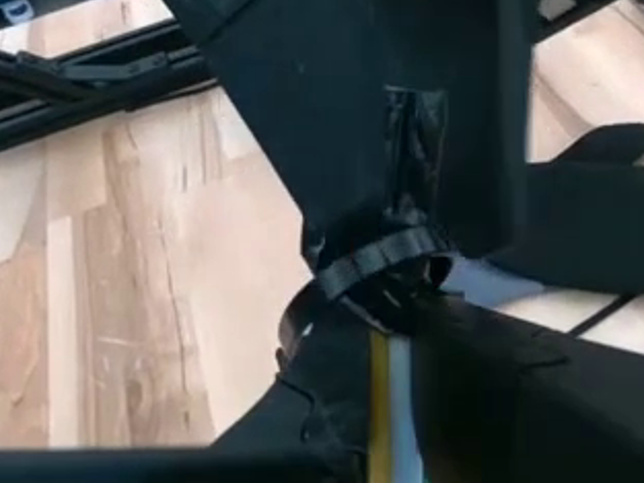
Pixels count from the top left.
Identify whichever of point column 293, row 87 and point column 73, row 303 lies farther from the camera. Point column 73, row 303.
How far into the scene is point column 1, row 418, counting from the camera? 370 mm.
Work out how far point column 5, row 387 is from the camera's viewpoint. 383 mm.
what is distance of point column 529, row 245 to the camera 363 mm.
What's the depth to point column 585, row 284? 350 mm.
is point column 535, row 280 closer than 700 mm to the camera Yes.
